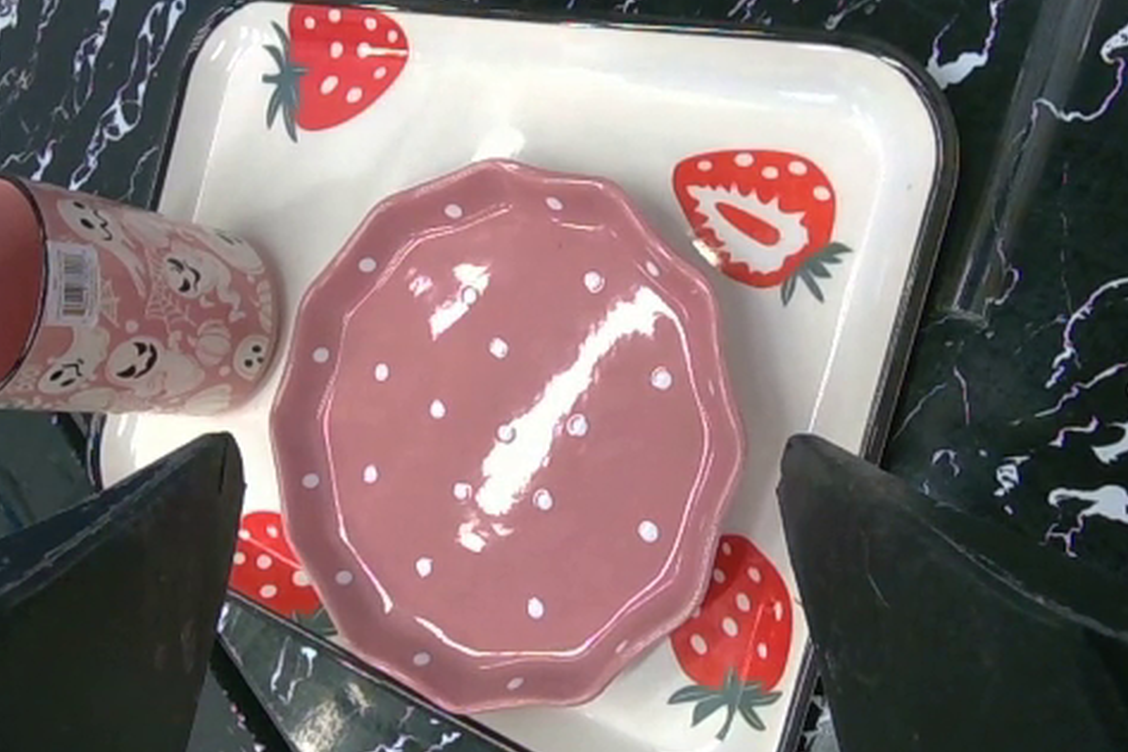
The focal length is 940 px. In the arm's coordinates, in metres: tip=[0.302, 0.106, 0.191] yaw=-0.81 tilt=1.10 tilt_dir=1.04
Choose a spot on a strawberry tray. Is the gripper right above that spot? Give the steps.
Strawberry tray: pixel (781, 155)
Going straight down, the gripper lands at: (755, 466)
Gap right in the picture ≈ 0.009 m
Gap up in the picture ≈ 0.103 m
Picture right, in the arm's axes = (cos(yaw), sin(yaw)) = (cos(-0.81), sin(-0.81)) = (0.689, -0.724)
Picture up, in the arm's axes = (-sin(yaw), cos(yaw)) = (0.724, 0.689)
Move = gap right · picture right + gap up · picture up = 0.009 · (0.689, -0.724) + 0.103 · (0.724, 0.689) = (0.081, 0.064) m
New position = tip + move = (0.302, 0.106) + (0.081, 0.064) = (0.383, 0.170) m
Distance to move = √(0.081² + 0.064²) = 0.103 m
Lined up (within 0.02 m)? 0.103 ≥ 0.02, so no
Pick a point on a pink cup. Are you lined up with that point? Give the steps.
Pink cup: pixel (58, 301)
Going straight down, the gripper lands at: (755, 466)
Gap right in the picture ≈ -0.214 m
Gap up in the picture ≈ 0.058 m
Picture right, in the arm's axes = (cos(yaw), sin(yaw)) = (cos(-0.81), sin(-0.81)) = (0.689, -0.724)
Picture up, in the arm's axes = (-sin(yaw), cos(yaw)) = (0.724, 0.689)
Move = gap right · picture right + gap up · picture up = -0.214 · (0.689, -0.724) + 0.058 · (0.724, 0.689) = (-0.105, 0.195) m
New position = tip + move = (0.302, 0.106) + (-0.105, 0.195) = (0.197, 0.301) m
Distance to move = √((-0.105)² + 0.195²) = 0.221 m
Lined up (within 0.02 m)? 0.221 ≥ 0.02, so no
